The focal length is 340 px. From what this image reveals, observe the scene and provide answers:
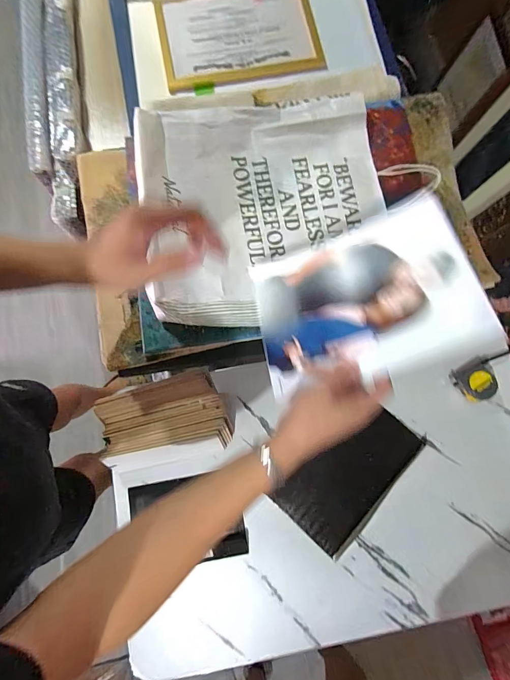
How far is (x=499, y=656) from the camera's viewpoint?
1076 mm

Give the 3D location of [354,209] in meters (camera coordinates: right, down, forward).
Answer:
(0.167, -0.218, 0.563)

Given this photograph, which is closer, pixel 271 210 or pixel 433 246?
pixel 433 246

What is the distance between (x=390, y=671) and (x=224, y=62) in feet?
5.995

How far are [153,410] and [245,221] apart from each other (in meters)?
0.356

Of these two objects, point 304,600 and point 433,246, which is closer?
point 433,246

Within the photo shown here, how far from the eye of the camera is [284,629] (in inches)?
21.40

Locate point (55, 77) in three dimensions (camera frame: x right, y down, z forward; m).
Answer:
(-0.372, -0.491, 0.660)

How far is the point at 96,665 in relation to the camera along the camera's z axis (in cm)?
107.9

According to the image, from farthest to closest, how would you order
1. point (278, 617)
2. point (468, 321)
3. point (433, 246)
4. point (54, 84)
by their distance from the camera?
point (54, 84), point (278, 617), point (433, 246), point (468, 321)

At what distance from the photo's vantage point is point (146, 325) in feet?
1.781

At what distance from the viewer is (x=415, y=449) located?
61.1 centimetres

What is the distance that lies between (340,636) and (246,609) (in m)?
0.164

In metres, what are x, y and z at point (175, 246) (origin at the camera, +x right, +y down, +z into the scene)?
(-0.071, -0.083, 0.306)

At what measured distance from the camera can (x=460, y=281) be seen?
1.164 feet

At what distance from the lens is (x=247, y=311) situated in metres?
0.498

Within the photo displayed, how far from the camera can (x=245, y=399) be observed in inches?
25.06

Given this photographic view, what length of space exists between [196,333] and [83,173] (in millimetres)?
373

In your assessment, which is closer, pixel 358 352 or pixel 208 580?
pixel 358 352

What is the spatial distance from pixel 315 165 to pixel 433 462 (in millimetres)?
571

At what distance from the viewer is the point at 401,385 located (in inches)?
25.07

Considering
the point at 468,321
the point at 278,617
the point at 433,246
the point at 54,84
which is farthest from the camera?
the point at 54,84

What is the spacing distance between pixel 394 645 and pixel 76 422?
1.383 meters
